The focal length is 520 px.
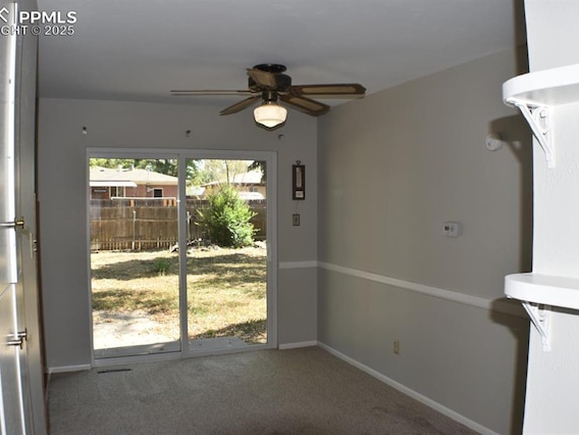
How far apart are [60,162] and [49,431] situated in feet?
7.95

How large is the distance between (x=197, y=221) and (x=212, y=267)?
19.4 inches

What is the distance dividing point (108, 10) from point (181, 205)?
2767 millimetres

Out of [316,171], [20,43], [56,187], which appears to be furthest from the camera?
[316,171]

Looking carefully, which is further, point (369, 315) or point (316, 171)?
point (316, 171)

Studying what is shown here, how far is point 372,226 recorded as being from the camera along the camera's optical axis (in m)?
4.66

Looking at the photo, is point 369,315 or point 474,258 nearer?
point 474,258

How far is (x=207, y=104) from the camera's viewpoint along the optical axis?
5077 millimetres

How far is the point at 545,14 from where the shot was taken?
49.1 inches

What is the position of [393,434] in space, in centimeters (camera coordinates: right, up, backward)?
(70, -145, -348)

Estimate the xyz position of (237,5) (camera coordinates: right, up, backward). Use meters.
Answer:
(-0.26, 1.04, -2.52)

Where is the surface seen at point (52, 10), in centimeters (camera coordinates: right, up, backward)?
(-115, 100, -247)

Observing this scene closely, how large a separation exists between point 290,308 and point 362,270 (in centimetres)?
108

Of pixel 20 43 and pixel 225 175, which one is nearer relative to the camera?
pixel 20 43

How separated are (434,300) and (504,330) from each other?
647 mm

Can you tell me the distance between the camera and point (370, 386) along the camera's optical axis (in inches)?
172

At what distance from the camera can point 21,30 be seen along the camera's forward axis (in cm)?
179

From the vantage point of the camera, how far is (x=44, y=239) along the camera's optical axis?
4650 millimetres

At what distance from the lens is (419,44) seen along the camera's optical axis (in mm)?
3186

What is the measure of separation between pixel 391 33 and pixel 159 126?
2.77 meters

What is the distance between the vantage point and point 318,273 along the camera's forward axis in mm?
5601

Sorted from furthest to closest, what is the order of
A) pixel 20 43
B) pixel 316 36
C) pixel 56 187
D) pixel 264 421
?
1. pixel 56 187
2. pixel 264 421
3. pixel 316 36
4. pixel 20 43

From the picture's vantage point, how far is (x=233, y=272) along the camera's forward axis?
5.33 meters
